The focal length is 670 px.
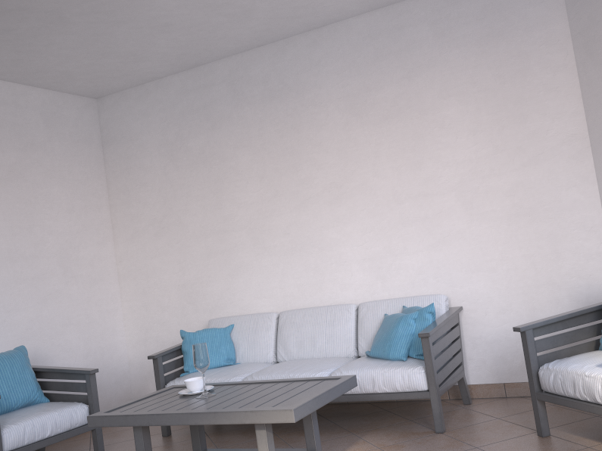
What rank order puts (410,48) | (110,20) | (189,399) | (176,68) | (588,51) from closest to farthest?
(189,399), (588,51), (110,20), (410,48), (176,68)

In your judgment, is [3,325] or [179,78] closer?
[3,325]

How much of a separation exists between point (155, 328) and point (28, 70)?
2412mm

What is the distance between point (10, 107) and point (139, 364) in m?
2.47

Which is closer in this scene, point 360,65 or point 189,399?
point 189,399

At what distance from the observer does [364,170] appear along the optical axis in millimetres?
5046

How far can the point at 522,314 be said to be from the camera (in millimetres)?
4531

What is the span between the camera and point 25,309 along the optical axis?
17.4 feet

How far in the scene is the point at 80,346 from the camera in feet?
18.8

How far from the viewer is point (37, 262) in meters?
5.45

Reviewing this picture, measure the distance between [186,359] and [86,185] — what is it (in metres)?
1.96

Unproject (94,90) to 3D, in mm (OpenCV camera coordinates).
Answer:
(-1852, -1212, 6020)

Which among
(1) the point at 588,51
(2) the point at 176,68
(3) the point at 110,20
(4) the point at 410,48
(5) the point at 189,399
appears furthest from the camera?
(2) the point at 176,68

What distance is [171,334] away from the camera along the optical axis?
5935 mm

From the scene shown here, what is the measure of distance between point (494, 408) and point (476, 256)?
1.02 meters

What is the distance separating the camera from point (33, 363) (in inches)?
208

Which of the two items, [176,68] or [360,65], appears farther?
[176,68]

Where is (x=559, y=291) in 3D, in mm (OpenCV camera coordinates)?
(1704, 437, 4417)

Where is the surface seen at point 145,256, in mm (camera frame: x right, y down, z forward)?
(-1392, 281, 6059)

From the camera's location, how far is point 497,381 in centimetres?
462

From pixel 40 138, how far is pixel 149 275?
4.90 ft

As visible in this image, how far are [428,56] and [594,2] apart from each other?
1.14 meters

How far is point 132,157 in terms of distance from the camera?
611cm
